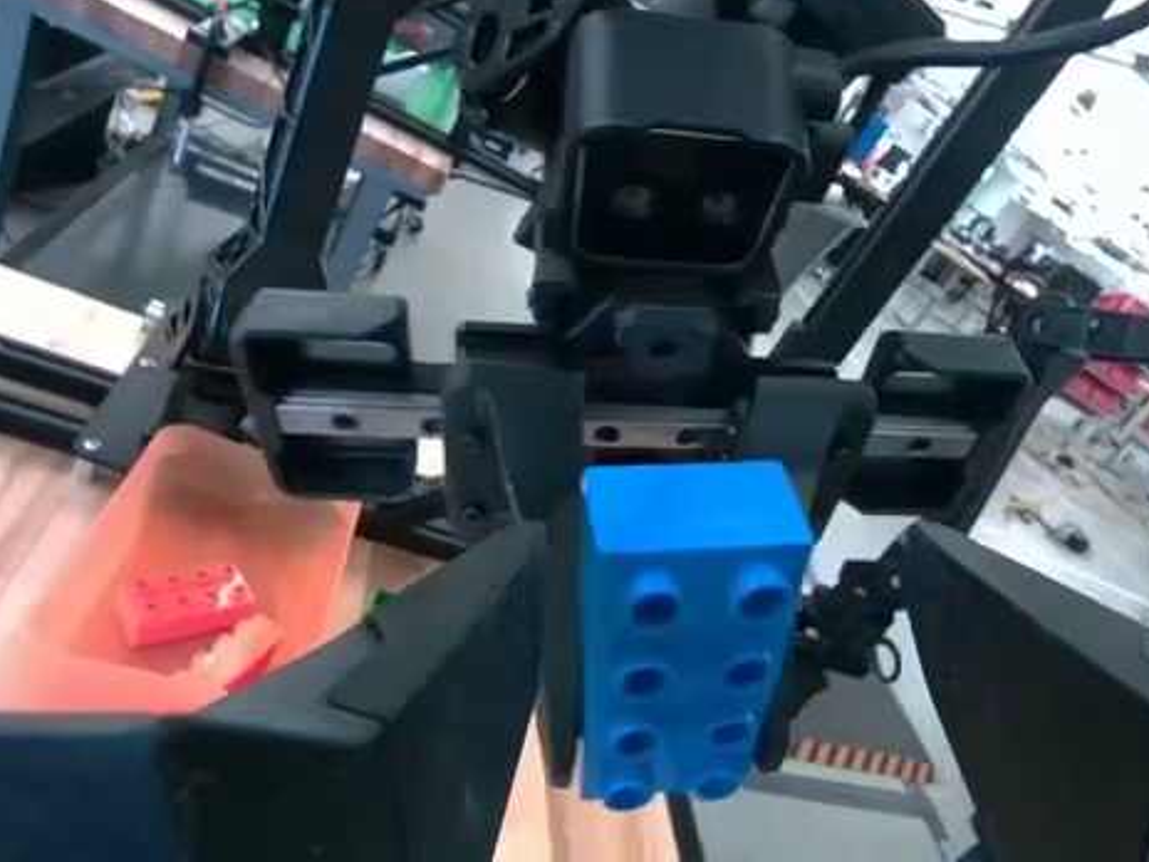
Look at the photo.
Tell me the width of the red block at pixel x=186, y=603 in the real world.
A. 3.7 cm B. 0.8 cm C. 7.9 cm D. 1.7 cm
A

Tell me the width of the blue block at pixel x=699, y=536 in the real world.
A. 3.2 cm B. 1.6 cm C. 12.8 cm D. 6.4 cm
A

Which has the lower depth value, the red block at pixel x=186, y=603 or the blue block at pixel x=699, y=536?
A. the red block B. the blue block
B

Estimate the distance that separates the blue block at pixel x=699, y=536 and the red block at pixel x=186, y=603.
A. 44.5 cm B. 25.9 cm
A

